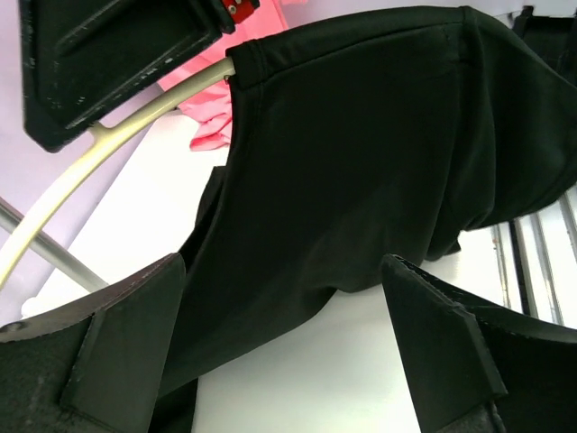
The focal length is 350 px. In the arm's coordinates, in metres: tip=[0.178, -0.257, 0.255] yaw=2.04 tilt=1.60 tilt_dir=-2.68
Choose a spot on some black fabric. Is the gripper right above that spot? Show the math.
Black fabric: at (395, 130)
Where the gripper would land: (383, 408)
Gap right in the image ≈ 0.060 m
Gap up in the image ≈ 0.088 m
Image right, in the arm's axes = (cos(yaw), sin(yaw)) = (cos(2.04), sin(2.04)) = (-0.452, 0.892)
Image up, in the arm's axes = (-sin(yaw), cos(yaw)) = (-0.892, -0.452)
Move = gap right × image right + gap up × image up = 0.060 × (-0.452, 0.892) + 0.088 × (-0.892, -0.452) = (-0.106, 0.014) m
New position = tip + move = (0.178, -0.257) + (-0.106, 0.014) = (0.072, -0.243) m
Distance to move = √((-0.106)² + 0.014²) = 0.107 m
Lined up (within 0.02 m)? 0.107 ≥ 0.02, so no
